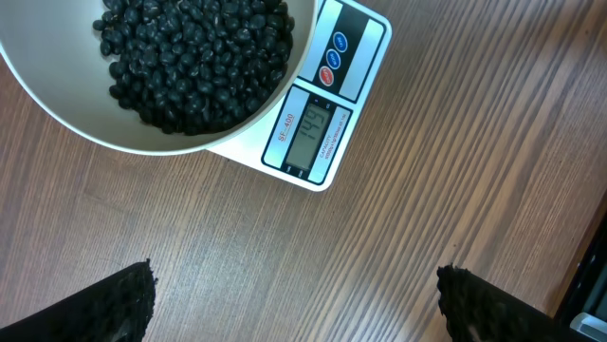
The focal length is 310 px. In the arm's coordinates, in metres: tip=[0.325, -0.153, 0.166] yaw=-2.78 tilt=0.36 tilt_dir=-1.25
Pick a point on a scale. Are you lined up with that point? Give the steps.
Scale: at (294, 145)
Spot straight below the gripper: (299, 191)
Offset right in the image: about -0.004 m
Offset up in the image: about 0.040 m
Image right, in the arm's axes = (cos(yaw), sin(yaw)) = (cos(-2.78), sin(-2.78)) = (-0.935, -0.354)
Image up, in the arm's axes = (-sin(yaw), cos(yaw)) = (0.354, -0.935)
Move = offset right * image right + offset up * image up = -0.004 * (-0.935, -0.354) + 0.040 * (0.354, -0.935) = (0.018, -0.036) m
Target = tip + move = (0.325, -0.153) + (0.018, -0.036) = (0.343, -0.189) m
Length of the move = sqrt(0.018^2 + (-0.036)^2) = 0.040 m
Lined up (within 0.02 m)? 0.040 >= 0.02, so no
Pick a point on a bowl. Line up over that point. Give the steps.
Bowl: at (58, 63)
Spot straight below the gripper: (299, 191)
Offset right in the image: about -0.145 m
Offset up in the image: about 0.088 m
Image right, in the arm's axes = (cos(yaw), sin(yaw)) = (cos(-2.78), sin(-2.78)) = (-0.935, -0.354)
Image up, in the arm's axes = (-sin(yaw), cos(yaw)) = (0.354, -0.935)
Move = offset right * image right + offset up * image up = -0.145 * (-0.935, -0.354) + 0.088 * (0.354, -0.935) = (0.167, -0.031) m
Target = tip + move = (0.325, -0.153) + (0.167, -0.031) = (0.492, -0.184) m
Length of the move = sqrt(0.167^2 + (-0.031)^2) = 0.170 m
Lined up already (within 0.02 m)? 0.170 >= 0.02, so no
